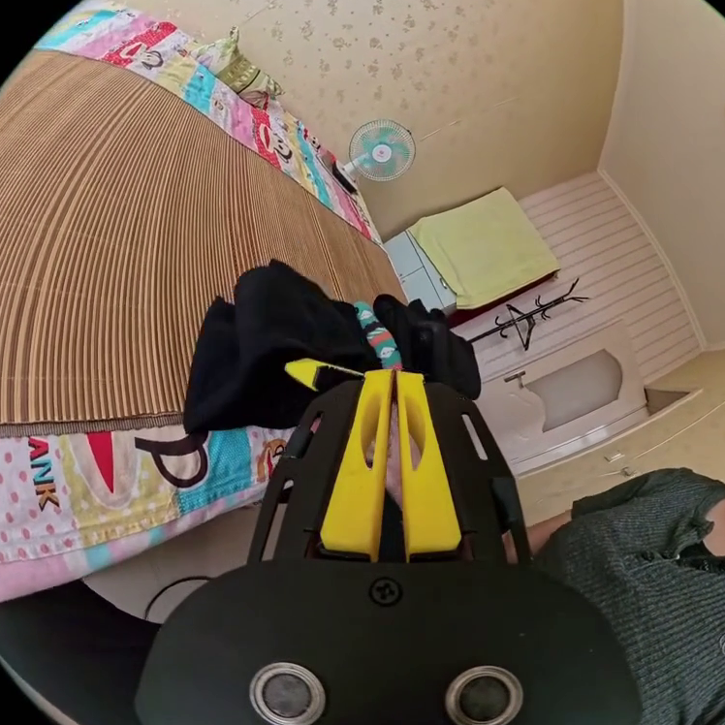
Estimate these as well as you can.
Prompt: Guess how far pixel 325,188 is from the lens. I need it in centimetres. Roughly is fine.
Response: about 123 centimetres

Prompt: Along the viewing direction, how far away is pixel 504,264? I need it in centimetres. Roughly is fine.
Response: about 227 centimetres

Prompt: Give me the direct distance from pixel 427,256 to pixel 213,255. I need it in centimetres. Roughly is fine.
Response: about 238 centimetres

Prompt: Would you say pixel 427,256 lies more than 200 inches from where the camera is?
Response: no

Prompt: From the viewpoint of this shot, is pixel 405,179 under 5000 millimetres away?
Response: yes

